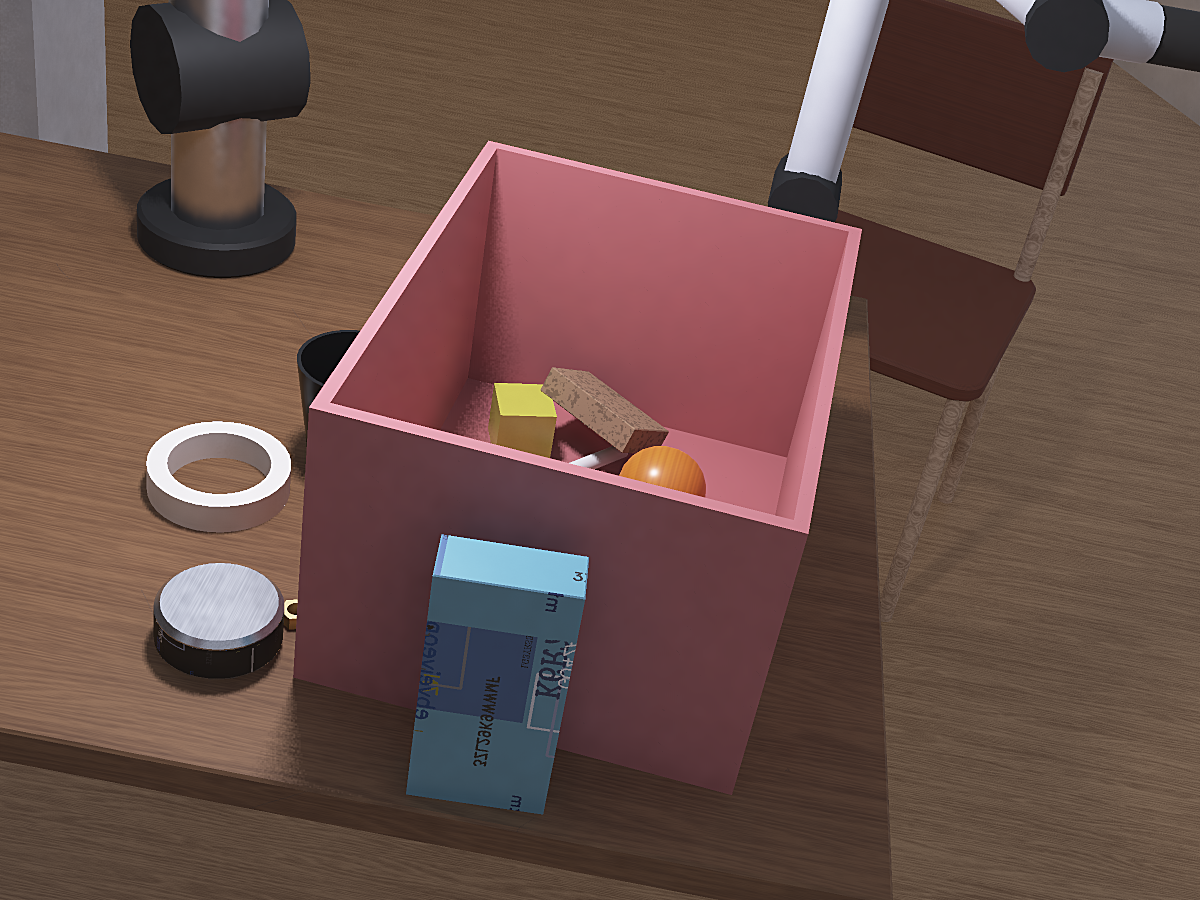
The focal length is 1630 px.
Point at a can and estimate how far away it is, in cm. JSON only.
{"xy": [218, 621], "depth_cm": 106.3}
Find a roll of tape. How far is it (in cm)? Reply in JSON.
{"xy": [218, 506], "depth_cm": 117.4}
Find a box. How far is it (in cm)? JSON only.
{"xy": [495, 672], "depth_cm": 95.0}
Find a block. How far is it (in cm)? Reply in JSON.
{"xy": [522, 418], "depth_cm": 128.4}
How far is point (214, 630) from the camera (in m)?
1.056
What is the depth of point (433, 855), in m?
2.092
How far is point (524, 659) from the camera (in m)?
0.942
